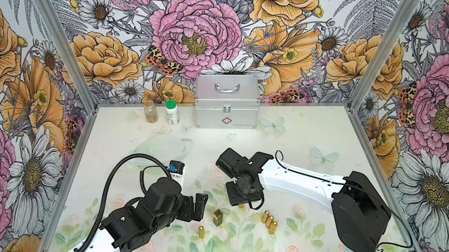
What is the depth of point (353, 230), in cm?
48.3
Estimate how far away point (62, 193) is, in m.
1.016
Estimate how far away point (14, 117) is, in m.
0.789
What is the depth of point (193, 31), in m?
1.002
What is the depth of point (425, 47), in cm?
86.8
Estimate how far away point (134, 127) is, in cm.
116.8
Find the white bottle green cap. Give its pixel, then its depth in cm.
(171, 110), 111.9 cm
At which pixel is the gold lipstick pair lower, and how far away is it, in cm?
(271, 226), 84.7 cm
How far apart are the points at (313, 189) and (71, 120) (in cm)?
97.2
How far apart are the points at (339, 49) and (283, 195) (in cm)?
60.5
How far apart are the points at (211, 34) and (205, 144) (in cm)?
42.3
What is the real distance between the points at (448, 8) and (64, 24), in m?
1.212
